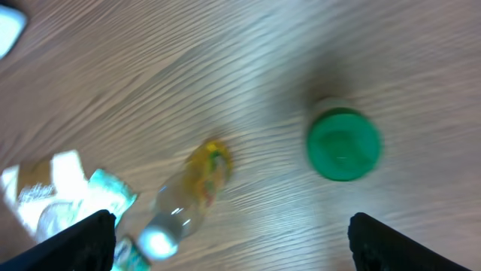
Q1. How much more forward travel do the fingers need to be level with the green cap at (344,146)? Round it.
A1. 12 centimetres

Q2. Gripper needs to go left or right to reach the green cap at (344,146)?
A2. right

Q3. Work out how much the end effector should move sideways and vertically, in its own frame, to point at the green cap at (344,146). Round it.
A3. 9 centimetres to the right, then 3 centimetres down

